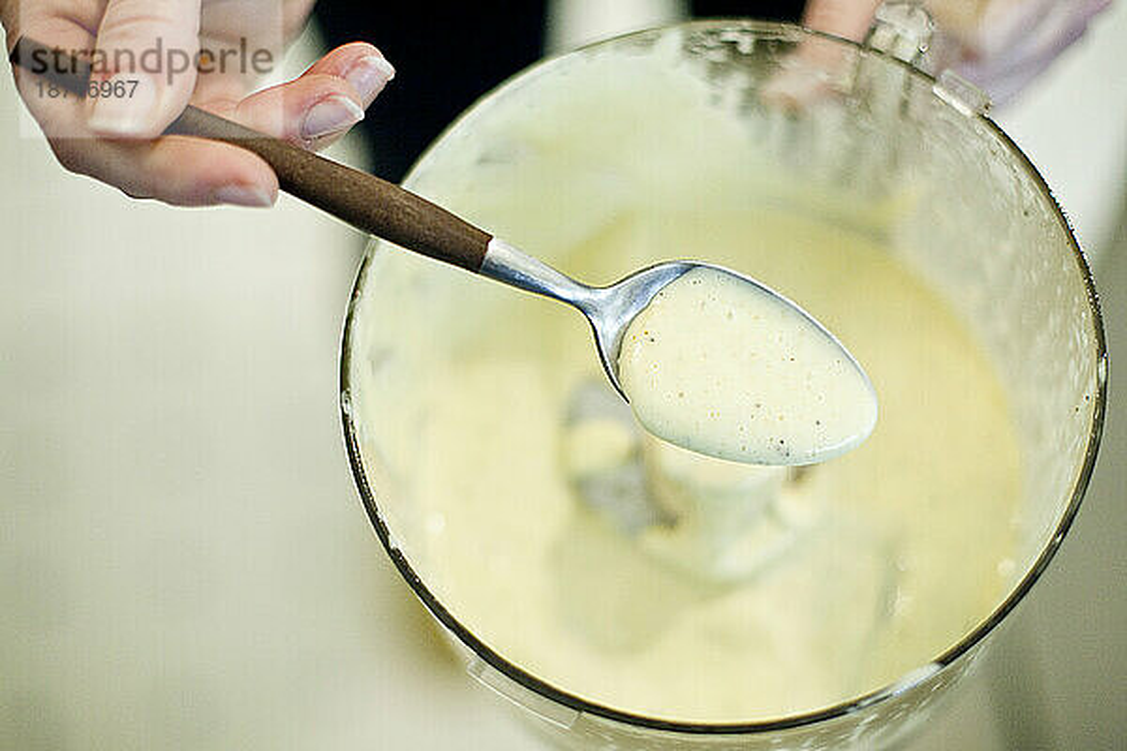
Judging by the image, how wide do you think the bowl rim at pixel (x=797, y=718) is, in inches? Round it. about 6 in
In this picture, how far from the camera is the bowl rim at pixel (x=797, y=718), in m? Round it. about 0.38 m
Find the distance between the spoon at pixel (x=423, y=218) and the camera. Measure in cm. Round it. about 42 cm
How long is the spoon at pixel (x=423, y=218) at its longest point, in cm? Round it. about 22 cm
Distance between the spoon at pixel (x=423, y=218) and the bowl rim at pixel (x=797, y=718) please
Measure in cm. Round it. about 14 cm
